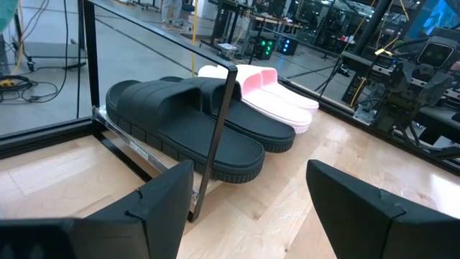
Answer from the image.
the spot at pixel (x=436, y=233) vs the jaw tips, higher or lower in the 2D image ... Lower
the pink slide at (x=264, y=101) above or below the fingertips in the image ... Above
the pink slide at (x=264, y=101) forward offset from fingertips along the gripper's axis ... 33.0 centimetres
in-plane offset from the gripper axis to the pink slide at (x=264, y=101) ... Right 4.9 centimetres; down 4.0 centimetres
